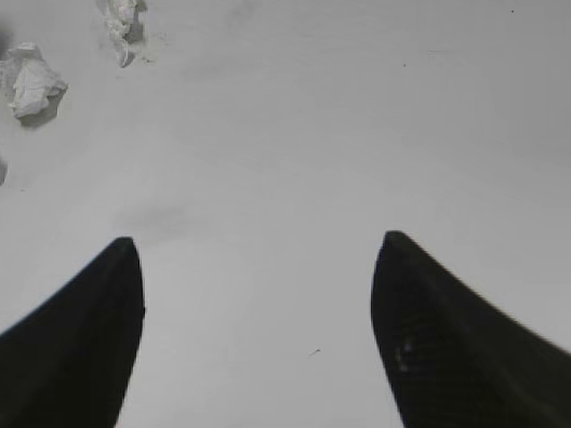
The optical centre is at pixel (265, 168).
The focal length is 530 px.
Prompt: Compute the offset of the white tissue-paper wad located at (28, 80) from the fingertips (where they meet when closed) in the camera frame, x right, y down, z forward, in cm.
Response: (-18.8, -9.6, 30.6)

